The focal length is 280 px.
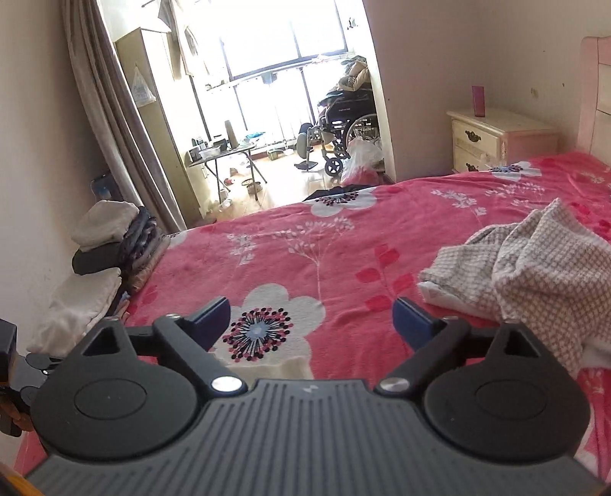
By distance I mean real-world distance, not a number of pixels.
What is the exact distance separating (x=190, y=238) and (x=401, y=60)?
56.97 inches

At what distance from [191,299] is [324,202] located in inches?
18.46

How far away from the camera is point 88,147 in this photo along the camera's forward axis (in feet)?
4.536

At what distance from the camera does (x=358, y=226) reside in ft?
2.346

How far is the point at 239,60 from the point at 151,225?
2879mm

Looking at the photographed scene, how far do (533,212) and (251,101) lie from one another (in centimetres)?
322.8

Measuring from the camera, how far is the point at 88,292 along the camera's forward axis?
1.824 feet

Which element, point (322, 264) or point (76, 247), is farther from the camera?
point (76, 247)

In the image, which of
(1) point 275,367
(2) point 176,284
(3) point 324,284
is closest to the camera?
(1) point 275,367

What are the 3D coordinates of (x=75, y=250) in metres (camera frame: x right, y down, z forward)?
(-1.358, 0.073, 1.231)

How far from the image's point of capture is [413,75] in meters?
1.383

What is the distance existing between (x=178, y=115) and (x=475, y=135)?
2119 millimetres

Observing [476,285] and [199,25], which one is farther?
[199,25]

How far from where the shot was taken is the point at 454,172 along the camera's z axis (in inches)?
60.76

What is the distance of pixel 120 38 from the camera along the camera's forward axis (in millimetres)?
1386

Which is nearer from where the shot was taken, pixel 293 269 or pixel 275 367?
pixel 275 367

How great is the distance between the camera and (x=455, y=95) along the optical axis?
1390 millimetres

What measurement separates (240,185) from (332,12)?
7.524 feet

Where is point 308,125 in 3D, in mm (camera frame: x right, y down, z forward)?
(-21, -1027, 2478)

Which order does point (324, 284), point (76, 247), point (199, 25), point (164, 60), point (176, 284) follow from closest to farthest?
point (324, 284), point (176, 284), point (76, 247), point (164, 60), point (199, 25)

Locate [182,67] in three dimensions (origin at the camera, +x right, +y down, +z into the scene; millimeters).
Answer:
(-1163, -1539, 2058)

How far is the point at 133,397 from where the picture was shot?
0.043 m

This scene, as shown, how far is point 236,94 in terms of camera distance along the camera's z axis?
9.771ft
